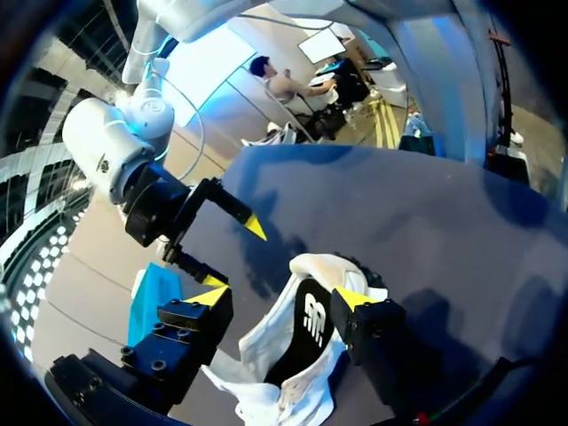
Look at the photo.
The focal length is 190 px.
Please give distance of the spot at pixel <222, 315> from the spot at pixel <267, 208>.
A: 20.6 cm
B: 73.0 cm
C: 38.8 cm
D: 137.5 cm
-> C: 38.8 cm
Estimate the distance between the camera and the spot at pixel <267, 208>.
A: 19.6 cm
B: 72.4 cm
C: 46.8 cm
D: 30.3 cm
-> C: 46.8 cm
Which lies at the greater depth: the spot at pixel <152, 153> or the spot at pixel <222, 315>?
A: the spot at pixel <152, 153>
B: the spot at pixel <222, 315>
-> A: the spot at pixel <152, 153>
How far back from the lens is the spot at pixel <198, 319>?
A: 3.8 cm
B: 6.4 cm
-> B: 6.4 cm
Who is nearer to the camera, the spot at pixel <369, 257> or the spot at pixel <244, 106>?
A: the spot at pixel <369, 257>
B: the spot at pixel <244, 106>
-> A: the spot at pixel <369, 257>
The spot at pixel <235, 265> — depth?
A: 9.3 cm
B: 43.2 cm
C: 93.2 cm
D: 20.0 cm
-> B: 43.2 cm
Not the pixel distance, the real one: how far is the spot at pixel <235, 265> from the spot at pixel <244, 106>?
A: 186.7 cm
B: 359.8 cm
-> A: 186.7 cm
